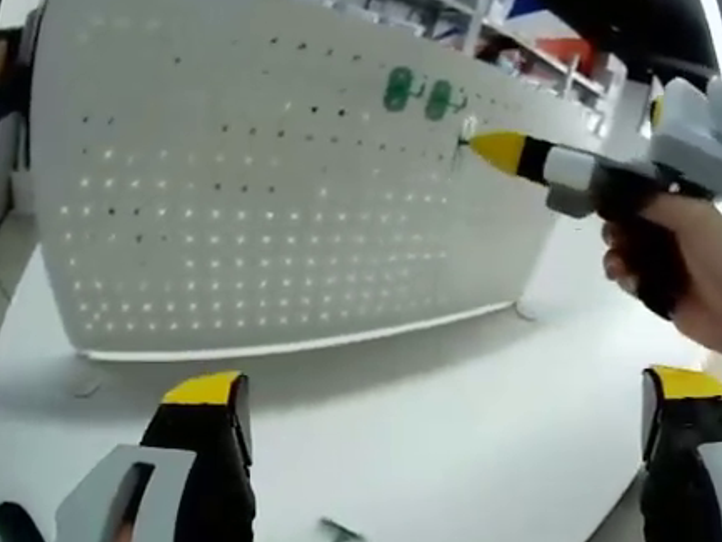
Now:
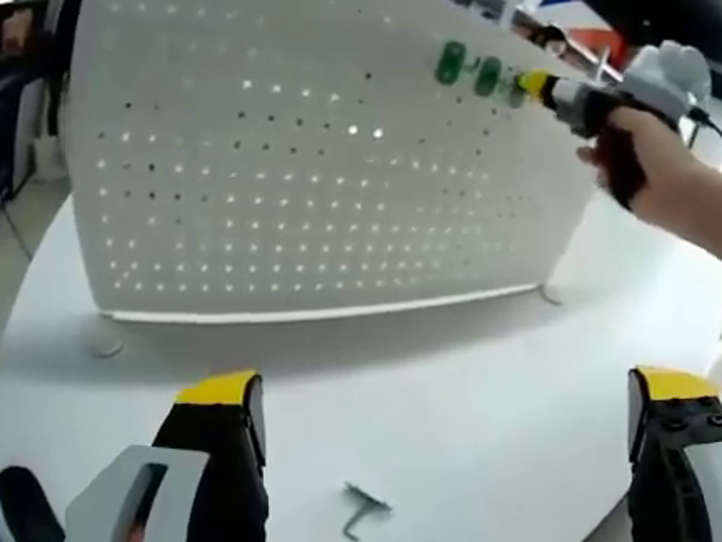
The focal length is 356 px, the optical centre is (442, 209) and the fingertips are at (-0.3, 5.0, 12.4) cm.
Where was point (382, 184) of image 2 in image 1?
[338, 216]
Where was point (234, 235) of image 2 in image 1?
[196, 274]
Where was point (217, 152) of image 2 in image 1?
[176, 193]
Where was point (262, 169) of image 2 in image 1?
[222, 207]
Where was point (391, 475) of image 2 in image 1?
[368, 505]
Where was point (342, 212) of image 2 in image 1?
[300, 246]
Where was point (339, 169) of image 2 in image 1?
[299, 203]
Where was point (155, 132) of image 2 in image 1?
[114, 176]
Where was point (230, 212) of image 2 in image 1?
[192, 251]
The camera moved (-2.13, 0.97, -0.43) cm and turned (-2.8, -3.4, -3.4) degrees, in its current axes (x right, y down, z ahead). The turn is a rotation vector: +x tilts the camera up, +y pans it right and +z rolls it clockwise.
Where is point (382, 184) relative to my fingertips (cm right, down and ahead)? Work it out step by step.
In image 1: (338, 216)
Lens distortion: too large to triangulate
Depth ~ 35.7 cm
Right of the camera = (x - centre x) * depth / focal length = (382 - 442) * 35.7 / 356 = -6.0 cm
Down from the camera = (y - centre y) * depth / focal length = (184 - 209) * 35.7 / 356 = -2.5 cm
From the fingertips = (right, down, depth) - fingertips = (-6.0, -2.5, 35.7) - (-0.3, 5.0, 12.4) = (-5.7, -7.5, 23.3) cm
Is that point where the fingertips would close? no
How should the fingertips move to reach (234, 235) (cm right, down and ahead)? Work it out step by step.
In image 1: (196, 274)
Lens distortion: too large to triangulate
Depth ~ 29.4 cm
Right of the camera ~ -19.7 cm
Down from the camera ~ 2.5 cm
From the fingertips = (right, down, depth) - fingertips = (-19.7, 2.5, 29.4) - (-0.3, 5.0, 12.4) = (-19.4, -2.5, 17.0) cm
Is that point where the fingertips would close? no
